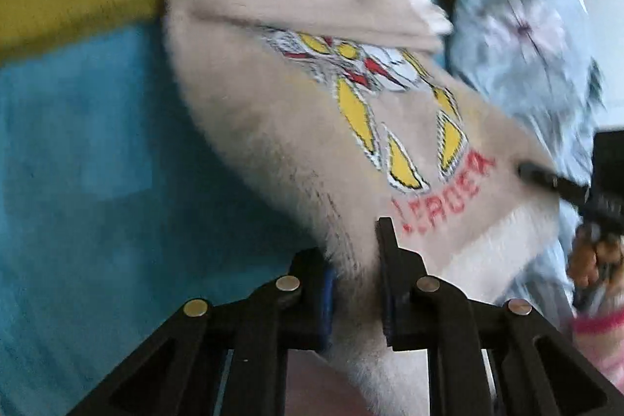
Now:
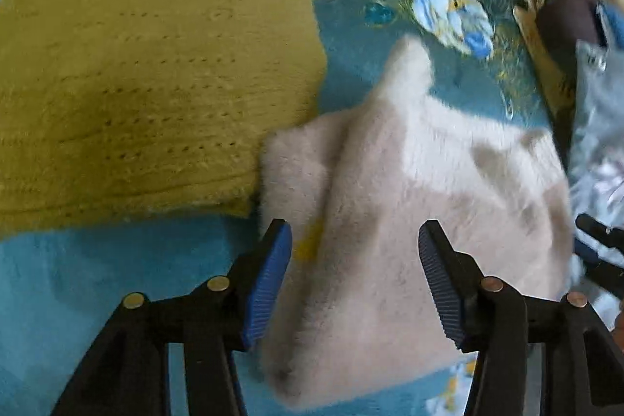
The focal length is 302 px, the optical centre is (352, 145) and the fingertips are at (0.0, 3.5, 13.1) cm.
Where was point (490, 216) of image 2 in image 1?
[364, 36]
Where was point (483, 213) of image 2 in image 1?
[357, 33]
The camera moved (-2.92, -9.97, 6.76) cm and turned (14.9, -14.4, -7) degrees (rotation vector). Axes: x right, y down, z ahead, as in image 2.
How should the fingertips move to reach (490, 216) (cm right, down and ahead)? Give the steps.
Same point in image 1: (364, 36)
Lens distortion: too large to triangulate
Depth by eye ≈ 24.5 cm
Right of the camera ≈ 12.4 cm
Down from the camera ≈ 6.4 cm
From the fingertips = (right, down, depth) - fingertips = (12.4, 6.4, 24.5) - (0.0, 3.5, 13.1) = (12.4, 2.9, 11.4) cm
Would the fingertips close on that exact spot? no
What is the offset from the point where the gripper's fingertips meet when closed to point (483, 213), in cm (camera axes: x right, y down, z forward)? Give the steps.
Same point in image 1: (357, 33)
Lens distortion: too large to triangulate
Depth by eye ≈ 24.3 cm
Right of the camera ≈ 11.5 cm
Down from the camera ≈ 6.0 cm
From the fingertips = (right, down, depth) - fingertips = (11.5, 6.0, 24.3) - (0.0, 3.5, 13.1) = (11.5, 2.5, 11.2) cm
Would the fingertips close on that exact spot? no
